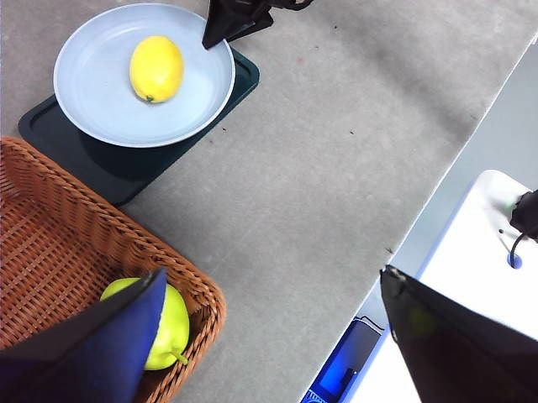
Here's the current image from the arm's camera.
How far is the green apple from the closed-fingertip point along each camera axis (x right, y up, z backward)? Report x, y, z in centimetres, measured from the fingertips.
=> (-8.0, -6.8, -18.5)
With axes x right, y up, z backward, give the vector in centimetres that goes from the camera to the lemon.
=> (-13.2, 15.1, -43.1)
